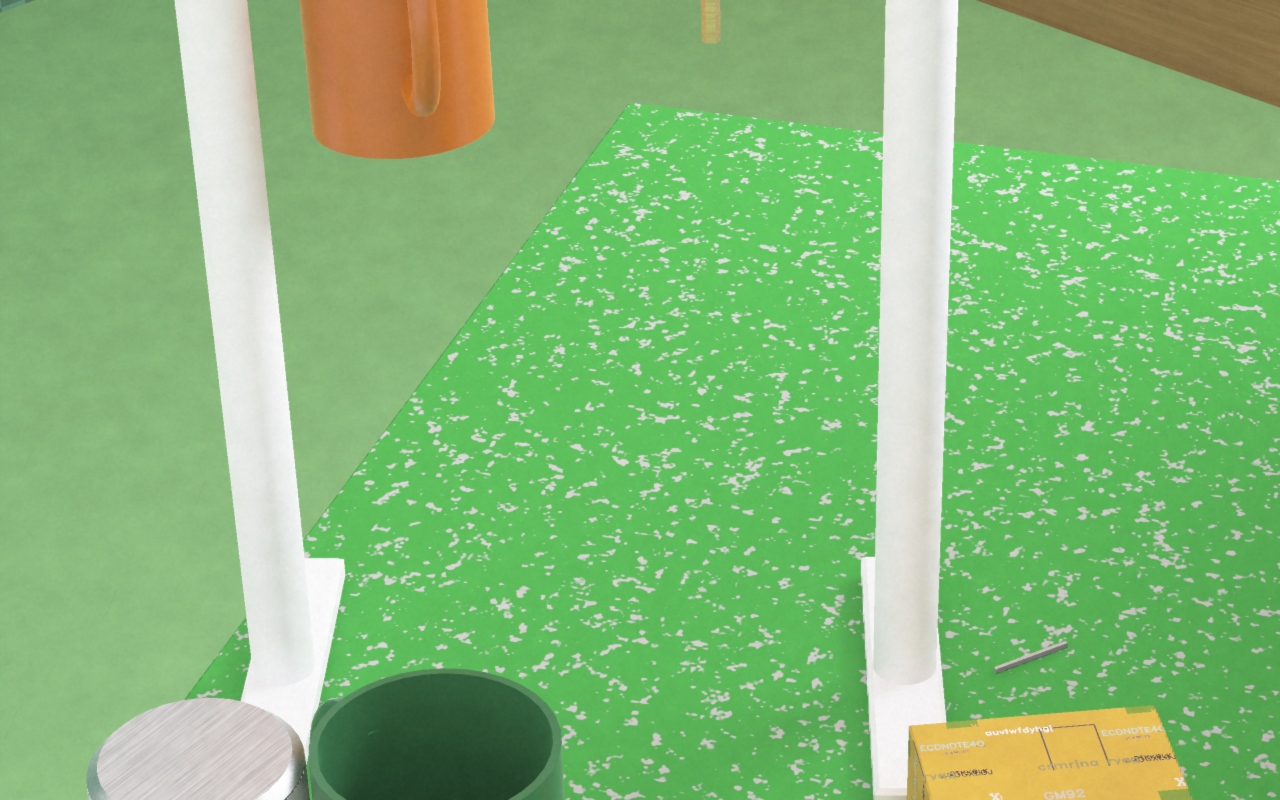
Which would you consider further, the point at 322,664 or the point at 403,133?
the point at 322,664

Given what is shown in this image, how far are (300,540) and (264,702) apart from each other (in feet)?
0.23

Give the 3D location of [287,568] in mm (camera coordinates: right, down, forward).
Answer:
(-140, 67, 1174)

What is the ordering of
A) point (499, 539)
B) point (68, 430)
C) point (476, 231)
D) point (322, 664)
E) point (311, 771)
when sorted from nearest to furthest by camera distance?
point (311, 771) < point (322, 664) < point (499, 539) < point (68, 430) < point (476, 231)

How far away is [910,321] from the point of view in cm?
110.3

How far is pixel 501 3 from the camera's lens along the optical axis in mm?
3955

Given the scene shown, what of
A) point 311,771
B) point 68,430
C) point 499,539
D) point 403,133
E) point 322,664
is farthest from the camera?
point 68,430

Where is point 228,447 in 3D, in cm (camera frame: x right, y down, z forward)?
(-16.0, 1.8, 114.9)

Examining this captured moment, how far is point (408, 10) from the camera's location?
1020mm

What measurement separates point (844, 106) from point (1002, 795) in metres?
2.64

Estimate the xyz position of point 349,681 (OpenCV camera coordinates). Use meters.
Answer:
(-0.120, 0.116, 1.222)

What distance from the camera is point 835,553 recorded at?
4.241 feet

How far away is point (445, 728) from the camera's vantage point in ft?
3.44

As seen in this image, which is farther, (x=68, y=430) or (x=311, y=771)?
(x=68, y=430)

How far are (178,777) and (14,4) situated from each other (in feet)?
10.29

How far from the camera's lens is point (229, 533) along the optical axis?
2.89 meters

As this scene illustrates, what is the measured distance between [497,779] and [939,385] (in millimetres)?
226

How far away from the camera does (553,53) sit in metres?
3.81

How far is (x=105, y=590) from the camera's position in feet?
9.22

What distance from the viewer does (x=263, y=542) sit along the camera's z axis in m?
1.16

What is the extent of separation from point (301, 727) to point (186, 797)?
7.54 inches

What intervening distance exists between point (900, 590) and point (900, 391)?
91 millimetres
